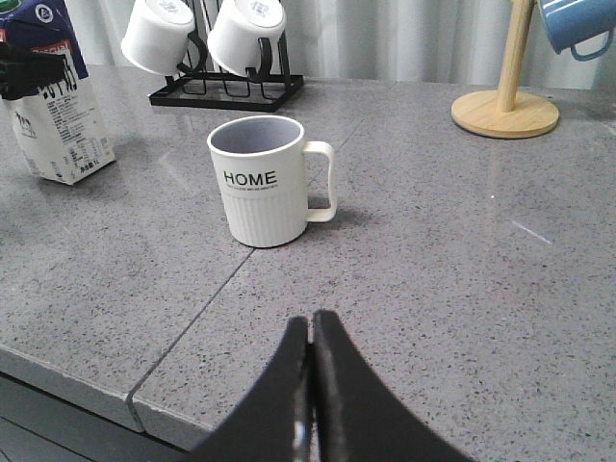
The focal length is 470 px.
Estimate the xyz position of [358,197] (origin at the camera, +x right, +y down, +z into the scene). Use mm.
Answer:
(55, -23, 488)

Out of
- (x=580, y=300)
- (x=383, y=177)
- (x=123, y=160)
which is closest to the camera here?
(x=580, y=300)

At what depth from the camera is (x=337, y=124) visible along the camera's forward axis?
64.2 centimetres

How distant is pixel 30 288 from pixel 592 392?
42.9cm

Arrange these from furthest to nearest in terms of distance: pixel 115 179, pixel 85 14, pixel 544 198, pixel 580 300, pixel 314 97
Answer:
pixel 85 14 > pixel 314 97 > pixel 115 179 > pixel 544 198 > pixel 580 300

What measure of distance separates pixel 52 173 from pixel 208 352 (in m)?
0.351

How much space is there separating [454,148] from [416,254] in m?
0.206

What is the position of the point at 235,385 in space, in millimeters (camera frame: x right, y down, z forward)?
(-46, 108, 311)

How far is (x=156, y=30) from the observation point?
66.2 centimetres

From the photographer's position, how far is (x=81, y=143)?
549 millimetres

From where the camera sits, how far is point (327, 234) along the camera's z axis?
43.9cm

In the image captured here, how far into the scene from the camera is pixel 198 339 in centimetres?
34.6

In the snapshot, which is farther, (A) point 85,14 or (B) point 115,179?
(A) point 85,14

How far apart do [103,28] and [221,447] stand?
1105 mm

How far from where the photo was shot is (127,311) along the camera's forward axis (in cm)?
37.7

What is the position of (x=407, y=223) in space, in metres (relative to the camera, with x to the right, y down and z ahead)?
(0.096, 0.004, 0.443)

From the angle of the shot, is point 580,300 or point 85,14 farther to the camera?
point 85,14

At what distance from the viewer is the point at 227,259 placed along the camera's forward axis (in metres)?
0.421

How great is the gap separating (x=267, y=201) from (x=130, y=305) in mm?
138

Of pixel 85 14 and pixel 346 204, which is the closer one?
pixel 346 204

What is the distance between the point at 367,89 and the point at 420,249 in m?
0.406

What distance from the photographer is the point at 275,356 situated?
0.092 meters

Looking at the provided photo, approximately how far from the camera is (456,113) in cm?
60.9
